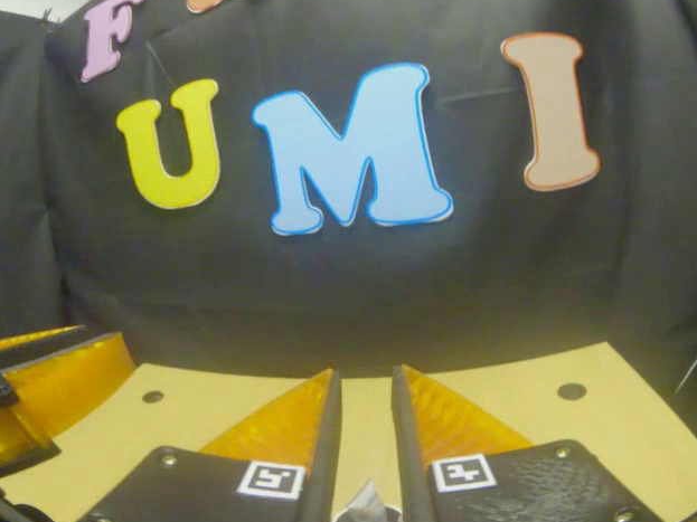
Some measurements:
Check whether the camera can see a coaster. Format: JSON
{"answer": false}

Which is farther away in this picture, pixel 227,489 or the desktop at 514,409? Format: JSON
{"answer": "desktop at 514,409"}

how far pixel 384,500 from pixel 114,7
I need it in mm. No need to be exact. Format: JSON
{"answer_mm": 1383}

